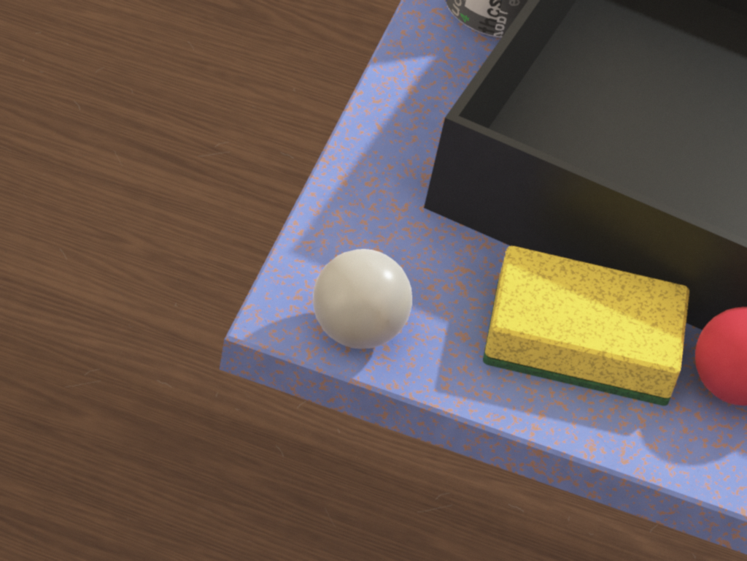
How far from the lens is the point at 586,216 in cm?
146.7

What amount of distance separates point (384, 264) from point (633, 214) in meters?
0.156

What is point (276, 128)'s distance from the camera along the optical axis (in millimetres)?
2715

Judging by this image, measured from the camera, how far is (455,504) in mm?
2385

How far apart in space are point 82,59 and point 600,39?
119.2 centimetres

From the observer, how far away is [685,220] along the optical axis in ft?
4.712

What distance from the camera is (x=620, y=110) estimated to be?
160.6 cm

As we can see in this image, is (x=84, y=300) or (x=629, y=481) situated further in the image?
(x=84, y=300)

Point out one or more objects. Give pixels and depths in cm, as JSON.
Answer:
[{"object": "sponge", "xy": [587, 326], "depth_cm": 142.6}]

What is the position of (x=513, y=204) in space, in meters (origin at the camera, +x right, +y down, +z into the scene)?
(0.083, -0.046, 1.485)

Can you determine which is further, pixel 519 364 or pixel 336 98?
pixel 336 98

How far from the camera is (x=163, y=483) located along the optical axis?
92.47 inches

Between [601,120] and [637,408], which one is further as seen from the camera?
[601,120]

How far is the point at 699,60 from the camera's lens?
1653 millimetres

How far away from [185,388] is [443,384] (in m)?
1.040

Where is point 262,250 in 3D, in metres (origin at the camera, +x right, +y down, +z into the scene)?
(-0.116, -0.031, 2.583)

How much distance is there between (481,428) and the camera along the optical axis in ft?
4.607

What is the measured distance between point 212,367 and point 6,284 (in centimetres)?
22.8
